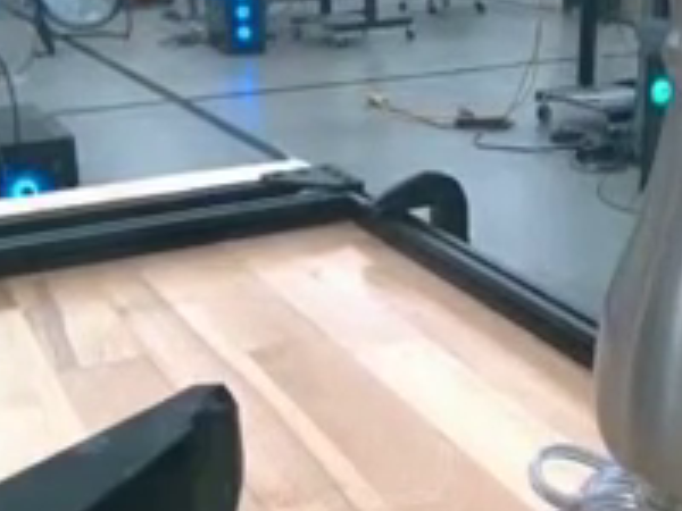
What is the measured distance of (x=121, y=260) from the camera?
0.780 m

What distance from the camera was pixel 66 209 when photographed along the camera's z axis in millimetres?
833

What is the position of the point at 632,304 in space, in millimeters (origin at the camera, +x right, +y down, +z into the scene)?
(70, 12, 259)

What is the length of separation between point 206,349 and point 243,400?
2.81 inches

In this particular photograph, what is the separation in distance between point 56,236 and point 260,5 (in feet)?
14.624

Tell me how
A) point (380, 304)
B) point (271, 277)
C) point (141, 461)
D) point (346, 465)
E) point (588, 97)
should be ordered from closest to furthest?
1. point (141, 461)
2. point (346, 465)
3. point (380, 304)
4. point (271, 277)
5. point (588, 97)

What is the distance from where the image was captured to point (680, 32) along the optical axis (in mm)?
235

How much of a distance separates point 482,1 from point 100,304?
481.3 cm

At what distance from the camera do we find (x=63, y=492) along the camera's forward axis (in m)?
0.085

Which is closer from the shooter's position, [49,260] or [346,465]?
[346,465]

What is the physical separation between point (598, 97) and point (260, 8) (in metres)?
1.742

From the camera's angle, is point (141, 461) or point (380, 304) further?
point (380, 304)

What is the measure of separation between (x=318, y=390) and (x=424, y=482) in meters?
0.106

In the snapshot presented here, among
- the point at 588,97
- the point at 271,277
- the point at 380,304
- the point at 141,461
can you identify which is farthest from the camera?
the point at 588,97

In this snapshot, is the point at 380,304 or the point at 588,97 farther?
the point at 588,97

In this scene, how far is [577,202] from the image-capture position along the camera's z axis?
3257 mm

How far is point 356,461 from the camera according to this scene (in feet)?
1.648

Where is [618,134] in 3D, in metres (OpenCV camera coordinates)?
(0.986, -0.429, 3.830)

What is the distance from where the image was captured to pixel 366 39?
17.044ft

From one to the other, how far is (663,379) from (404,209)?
543mm

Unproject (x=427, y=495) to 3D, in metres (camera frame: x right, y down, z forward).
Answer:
(0.038, 0.103, 0.473)

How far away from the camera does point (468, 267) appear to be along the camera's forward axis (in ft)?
2.263

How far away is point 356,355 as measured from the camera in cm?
61.1
